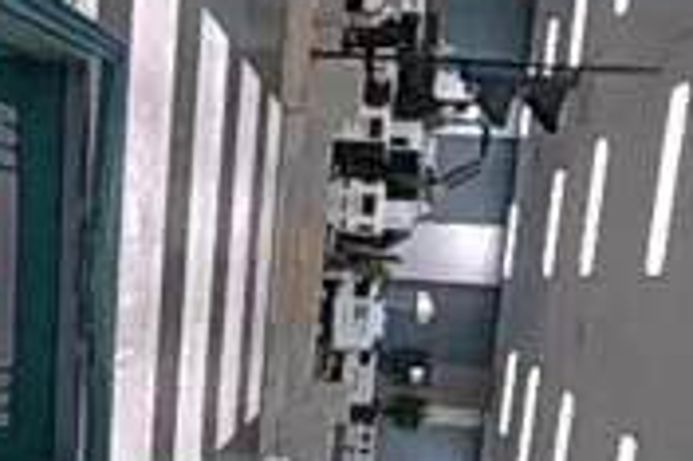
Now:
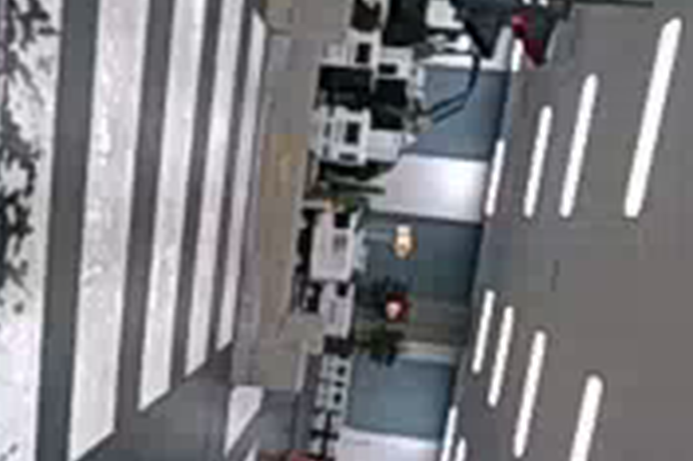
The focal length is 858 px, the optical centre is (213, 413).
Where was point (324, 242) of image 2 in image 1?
[345, 312]
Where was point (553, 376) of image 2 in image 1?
[583, 436]
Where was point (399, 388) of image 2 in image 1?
[425, 453]
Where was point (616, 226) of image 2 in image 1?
[637, 285]
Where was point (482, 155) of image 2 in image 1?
[497, 219]
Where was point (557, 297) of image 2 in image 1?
[581, 356]
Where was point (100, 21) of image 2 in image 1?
[129, 119]
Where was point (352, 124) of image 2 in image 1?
[367, 195]
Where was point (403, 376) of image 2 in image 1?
[429, 441]
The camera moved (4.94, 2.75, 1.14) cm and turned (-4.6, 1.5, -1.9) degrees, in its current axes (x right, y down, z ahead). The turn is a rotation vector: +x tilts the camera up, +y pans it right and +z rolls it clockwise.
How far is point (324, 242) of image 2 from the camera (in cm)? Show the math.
Match in image 1: (345, 312)
Lens distortion: small
Corrected for the turn = (345, 312) rotated by (4.6, -1.5, 1.9) degrees = (328, 246)
Shift in x = 328 - 324 = 4 px, too small to triangulate
Estimated depth ≈ 914.5 cm
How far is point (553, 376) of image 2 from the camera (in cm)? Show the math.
Match in image 1: (583, 436)
Lens distortion: small
Corrected for the turn = (583, 436) rotated by (4.6, -1.5, 1.9) degrees = (557, 379)
Shift in x = 557 - 553 = 4 px, too small to triangulate
Estimated depth ≈ 762.9 cm
